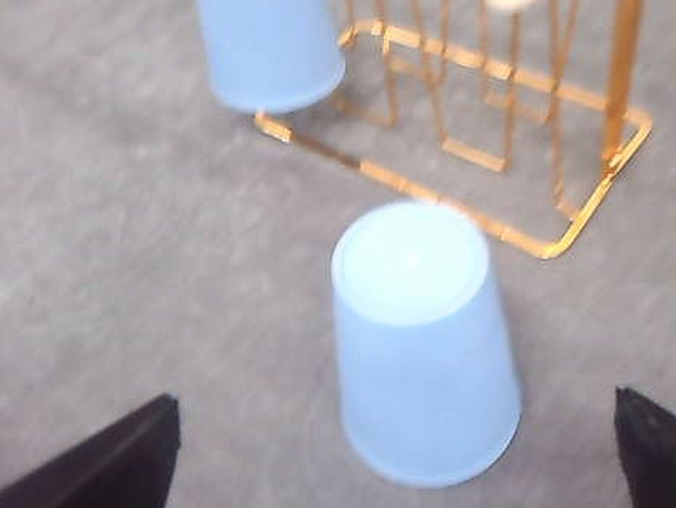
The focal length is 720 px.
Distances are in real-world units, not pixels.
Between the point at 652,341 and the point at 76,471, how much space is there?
0.993 ft

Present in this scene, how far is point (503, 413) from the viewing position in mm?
303

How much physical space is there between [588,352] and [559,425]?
4.1 centimetres

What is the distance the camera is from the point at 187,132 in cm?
49.2

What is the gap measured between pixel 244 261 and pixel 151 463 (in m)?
0.301

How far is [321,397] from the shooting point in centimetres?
34.9

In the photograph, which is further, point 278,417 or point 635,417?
point 278,417

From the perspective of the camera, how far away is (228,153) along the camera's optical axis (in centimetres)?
47.2

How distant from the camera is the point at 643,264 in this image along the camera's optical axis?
0.366m

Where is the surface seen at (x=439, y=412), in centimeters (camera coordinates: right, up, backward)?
(3.9, -6.0, -27.6)

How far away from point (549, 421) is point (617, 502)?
0.142 ft

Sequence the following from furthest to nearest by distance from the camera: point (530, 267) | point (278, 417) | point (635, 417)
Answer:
point (530, 267), point (278, 417), point (635, 417)

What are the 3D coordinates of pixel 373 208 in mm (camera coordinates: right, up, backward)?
(21, 27, -421)

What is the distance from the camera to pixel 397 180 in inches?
16.96

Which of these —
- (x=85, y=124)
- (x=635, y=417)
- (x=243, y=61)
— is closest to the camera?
(x=635, y=417)

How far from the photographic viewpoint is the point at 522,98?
1.516ft

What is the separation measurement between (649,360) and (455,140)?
0.182m

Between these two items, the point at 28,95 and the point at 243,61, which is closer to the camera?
the point at 243,61

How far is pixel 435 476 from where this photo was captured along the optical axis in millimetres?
306

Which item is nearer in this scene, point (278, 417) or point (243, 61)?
point (278, 417)

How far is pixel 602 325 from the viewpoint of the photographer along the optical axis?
13.70 inches

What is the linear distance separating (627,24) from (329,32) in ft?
0.559

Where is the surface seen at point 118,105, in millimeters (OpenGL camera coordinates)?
(-153, 104, -522)
